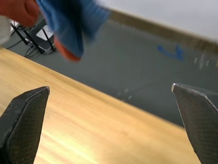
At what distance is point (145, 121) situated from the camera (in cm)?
26.4

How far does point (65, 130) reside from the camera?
10.76 inches

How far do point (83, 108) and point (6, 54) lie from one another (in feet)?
0.67

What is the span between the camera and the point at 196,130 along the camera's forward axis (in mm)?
84

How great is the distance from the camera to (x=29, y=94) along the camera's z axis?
8.3 centimetres

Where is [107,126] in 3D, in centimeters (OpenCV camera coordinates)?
(-0.2, 6.5, 27.0)

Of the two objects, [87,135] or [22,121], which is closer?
[22,121]

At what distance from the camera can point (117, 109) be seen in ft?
0.91

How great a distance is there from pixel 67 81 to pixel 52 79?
29 millimetres

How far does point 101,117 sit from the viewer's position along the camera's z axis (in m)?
0.28

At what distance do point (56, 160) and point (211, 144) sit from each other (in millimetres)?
234

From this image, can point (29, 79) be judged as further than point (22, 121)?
Yes

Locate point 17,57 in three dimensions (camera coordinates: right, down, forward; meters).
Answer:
(-0.181, -0.049, 0.340)

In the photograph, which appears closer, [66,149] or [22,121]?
[22,121]

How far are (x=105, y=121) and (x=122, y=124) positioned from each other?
0.03 meters

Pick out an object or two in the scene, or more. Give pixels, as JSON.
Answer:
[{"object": "blue socks", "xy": [64, 3]}]

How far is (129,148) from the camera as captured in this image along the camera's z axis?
0.25 metres

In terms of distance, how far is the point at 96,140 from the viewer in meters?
0.26
